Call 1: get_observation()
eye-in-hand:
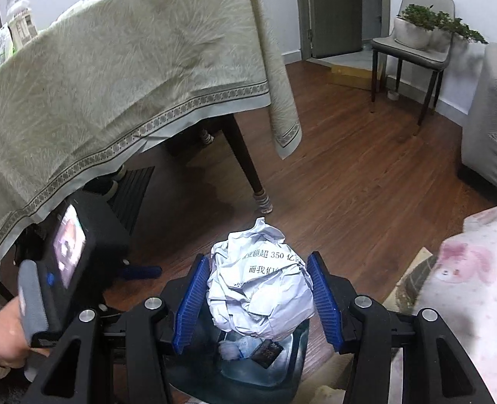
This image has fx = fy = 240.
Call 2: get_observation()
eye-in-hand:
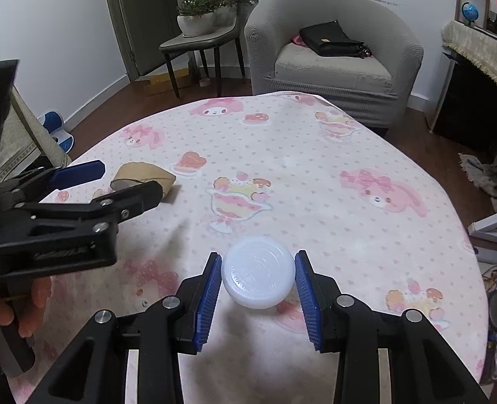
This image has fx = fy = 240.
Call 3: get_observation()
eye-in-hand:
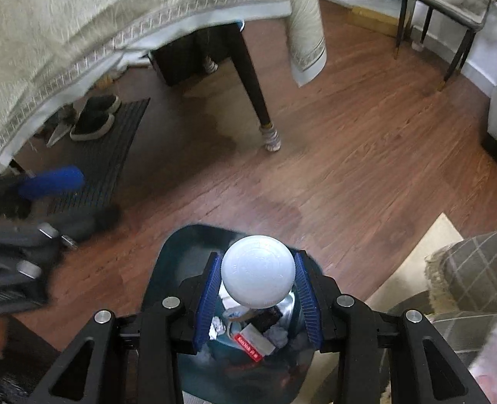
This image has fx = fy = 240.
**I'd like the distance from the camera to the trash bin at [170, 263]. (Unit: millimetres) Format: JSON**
{"estimate_mm": 321}

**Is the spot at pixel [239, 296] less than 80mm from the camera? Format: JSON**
{"estimate": false}

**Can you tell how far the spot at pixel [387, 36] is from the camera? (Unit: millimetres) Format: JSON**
{"estimate_mm": 995}

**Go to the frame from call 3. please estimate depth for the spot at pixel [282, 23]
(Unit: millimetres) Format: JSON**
{"estimate_mm": 1117}

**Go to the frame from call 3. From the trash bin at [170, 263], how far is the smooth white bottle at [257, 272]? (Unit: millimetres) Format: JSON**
{"estimate_mm": 239}

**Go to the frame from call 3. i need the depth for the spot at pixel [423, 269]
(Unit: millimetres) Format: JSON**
{"estimate_mm": 475}

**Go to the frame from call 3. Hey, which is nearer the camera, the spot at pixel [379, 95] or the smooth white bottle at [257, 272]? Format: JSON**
{"estimate": "smooth white bottle at [257, 272]"}

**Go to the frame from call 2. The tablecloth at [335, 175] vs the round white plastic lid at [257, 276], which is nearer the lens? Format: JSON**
{"estimate": "round white plastic lid"}

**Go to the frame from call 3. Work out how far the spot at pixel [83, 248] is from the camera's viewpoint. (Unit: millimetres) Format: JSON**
{"estimate_mm": 629}

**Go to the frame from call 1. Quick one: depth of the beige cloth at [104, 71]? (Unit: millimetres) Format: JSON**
{"estimate_mm": 264}

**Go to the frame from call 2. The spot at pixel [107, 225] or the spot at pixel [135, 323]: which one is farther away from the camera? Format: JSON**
{"estimate": "spot at pixel [107, 225]"}

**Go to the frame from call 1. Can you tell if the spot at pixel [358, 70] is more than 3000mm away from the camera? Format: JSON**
{"estimate": false}

